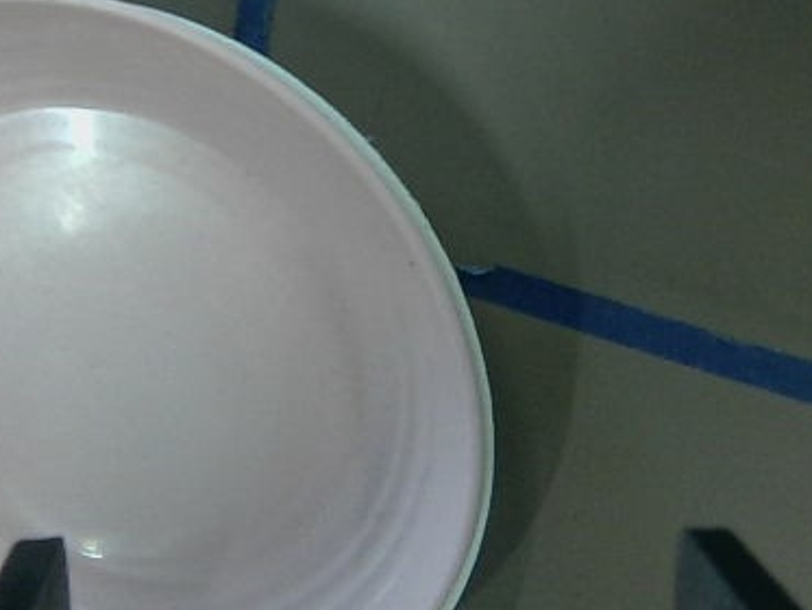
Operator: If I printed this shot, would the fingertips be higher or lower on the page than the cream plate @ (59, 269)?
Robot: Lower.
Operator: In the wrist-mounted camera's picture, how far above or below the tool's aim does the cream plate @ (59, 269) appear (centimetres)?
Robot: Up 2.5 cm.
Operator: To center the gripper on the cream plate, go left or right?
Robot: Left.
